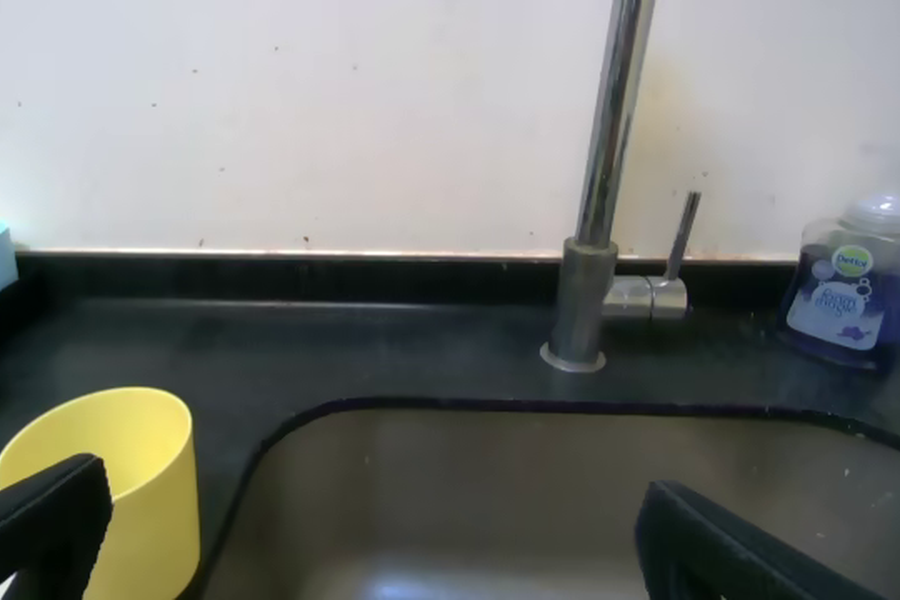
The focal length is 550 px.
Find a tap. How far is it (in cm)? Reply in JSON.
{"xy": [599, 294], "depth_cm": 38.4}
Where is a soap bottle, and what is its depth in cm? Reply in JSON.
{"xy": [844, 315], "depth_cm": 39.3}
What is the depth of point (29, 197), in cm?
51.0
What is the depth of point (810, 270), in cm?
40.5
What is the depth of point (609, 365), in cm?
40.2
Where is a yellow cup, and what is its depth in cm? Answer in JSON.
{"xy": [125, 424], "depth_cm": 27.1}
